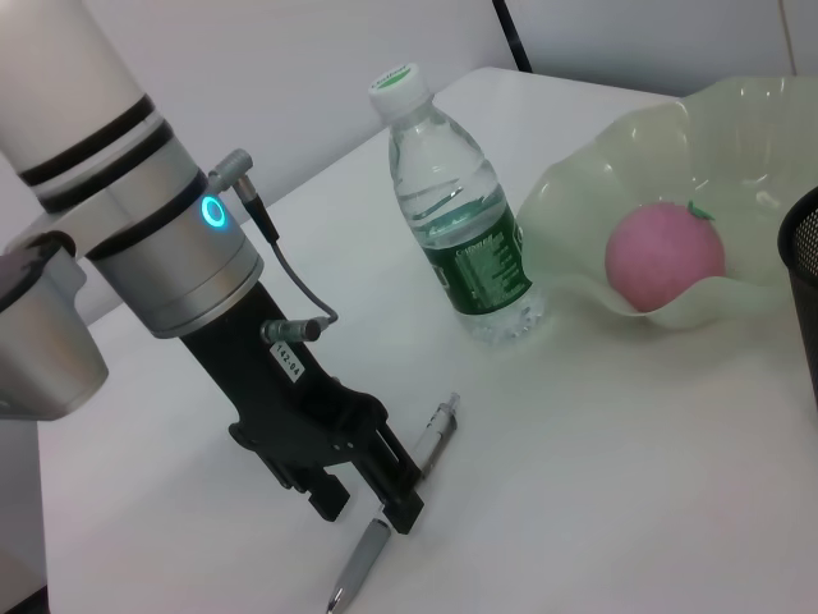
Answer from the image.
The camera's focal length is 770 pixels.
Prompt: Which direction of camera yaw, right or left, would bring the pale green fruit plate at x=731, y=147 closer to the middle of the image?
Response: right

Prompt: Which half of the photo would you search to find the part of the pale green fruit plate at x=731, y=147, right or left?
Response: right

